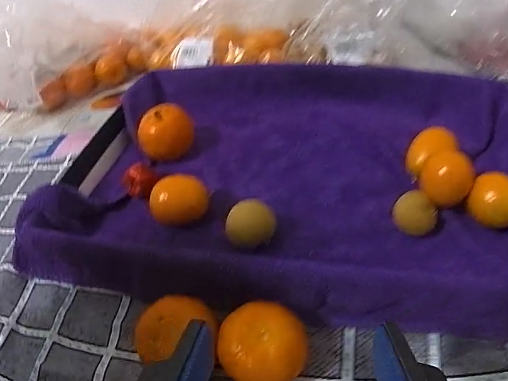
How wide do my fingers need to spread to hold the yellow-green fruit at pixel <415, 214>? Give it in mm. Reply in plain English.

In reality, the yellow-green fruit at pixel <415, 214> is 26 millimetres wide.

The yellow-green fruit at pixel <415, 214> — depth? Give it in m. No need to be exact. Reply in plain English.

The camera sees the yellow-green fruit at pixel <415, 214> at a depth of 0.21 metres.

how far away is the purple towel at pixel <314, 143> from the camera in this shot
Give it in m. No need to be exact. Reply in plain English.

The range from the camera to the purple towel at pixel <314, 143> is 0.28 metres.

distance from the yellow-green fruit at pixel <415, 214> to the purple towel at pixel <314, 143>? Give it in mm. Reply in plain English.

As the crow flies, the yellow-green fruit at pixel <415, 214> to the purple towel at pixel <314, 143> is 104 millimetres.

